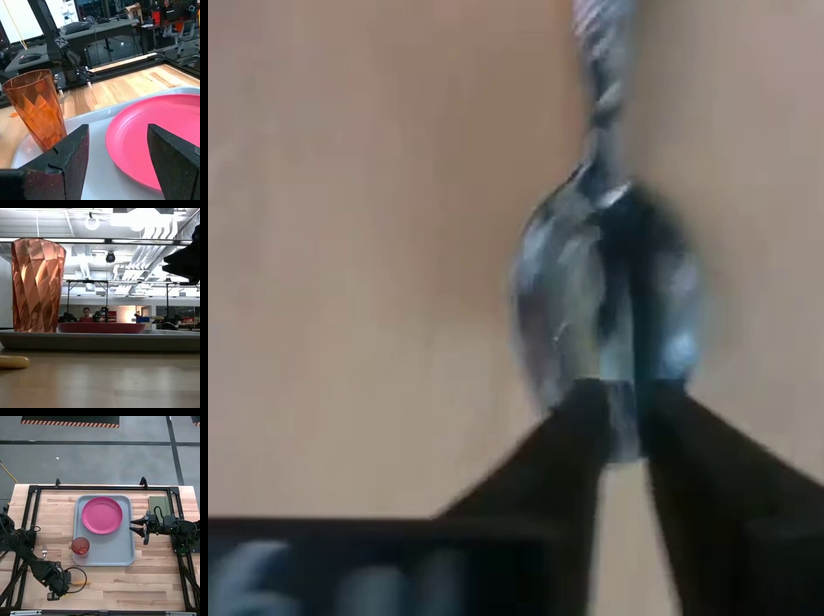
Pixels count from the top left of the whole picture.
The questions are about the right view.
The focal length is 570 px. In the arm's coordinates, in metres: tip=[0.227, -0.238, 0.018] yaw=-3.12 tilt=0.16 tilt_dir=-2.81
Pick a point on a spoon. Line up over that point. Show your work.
Spoon: at (607, 312)
Going straight down, the gripper lands at: (610, 373)
Error right in the image ≈ -0.001 m
Error up in the image ≈ 0.013 m
Image right, in the arm's axes = (cos(yaw), sin(yaw)) = (cos(-3.12), sin(-3.12)) = (-1.000, -0.022)
Image up, in the arm's axes = (-sin(yaw), cos(yaw)) = (0.022, -1.000)
Move = error right · image right + error up · image up = -0.001 · (-1.000, -0.022) + 0.013 · (0.022, -1.000) = (0.001, -0.013) m
New position = tip + move = (0.227, -0.238) + (0.001, -0.013) = (0.228, -0.251) m
Distance to move = √(0.001² + (-0.013)²) = 0.013 m
Lined up before moving (within 0.02 m)? 0.013 < 0.02, so yes
